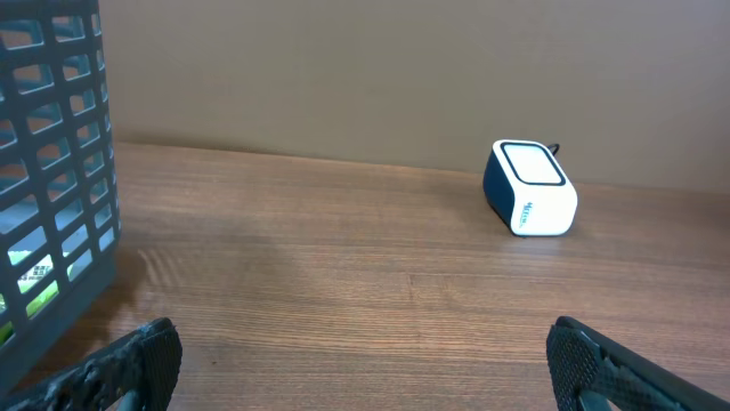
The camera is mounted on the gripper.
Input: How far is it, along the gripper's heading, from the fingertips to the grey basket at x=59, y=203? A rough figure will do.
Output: The grey basket is 0.15 m ahead.
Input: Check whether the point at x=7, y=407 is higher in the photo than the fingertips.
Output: No.
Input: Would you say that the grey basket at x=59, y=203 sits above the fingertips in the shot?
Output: Yes.
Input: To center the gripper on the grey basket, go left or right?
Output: Left, as far as I can tell.
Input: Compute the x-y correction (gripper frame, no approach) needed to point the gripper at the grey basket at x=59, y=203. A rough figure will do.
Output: Go 0.21 m left and 0.04 m down.
